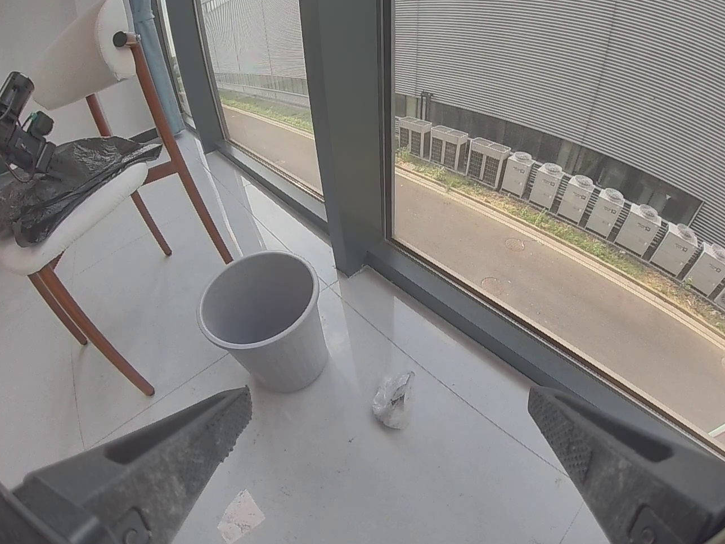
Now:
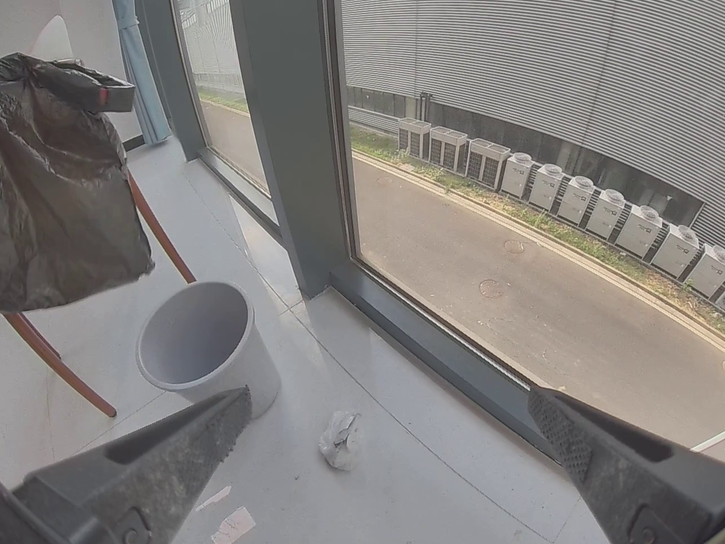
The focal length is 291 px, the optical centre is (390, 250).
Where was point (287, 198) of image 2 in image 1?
[338, 177]
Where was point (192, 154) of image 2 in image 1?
[209, 146]
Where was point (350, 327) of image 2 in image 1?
[389, 301]
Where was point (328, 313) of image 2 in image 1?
[366, 290]
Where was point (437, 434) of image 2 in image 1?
[479, 393]
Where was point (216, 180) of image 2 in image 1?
[237, 170]
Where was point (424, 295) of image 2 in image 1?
[460, 268]
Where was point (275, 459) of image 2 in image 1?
[328, 424]
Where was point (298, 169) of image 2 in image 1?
[350, 151]
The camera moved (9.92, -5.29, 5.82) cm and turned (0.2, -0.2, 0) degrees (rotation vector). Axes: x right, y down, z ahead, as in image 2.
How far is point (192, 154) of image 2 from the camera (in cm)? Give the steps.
In image 1: (209, 146)
Lens distortion: too large to triangulate
Estimated depth ≈ 154.2 cm
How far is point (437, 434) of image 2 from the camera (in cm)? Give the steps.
In image 1: (479, 393)
Lens distortion: too large to triangulate
Estimated depth ≈ 51.0 cm
